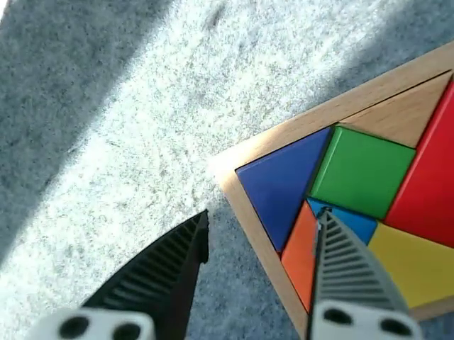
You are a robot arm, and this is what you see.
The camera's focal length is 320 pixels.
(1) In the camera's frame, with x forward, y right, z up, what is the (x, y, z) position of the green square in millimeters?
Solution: (145, 61, 0)
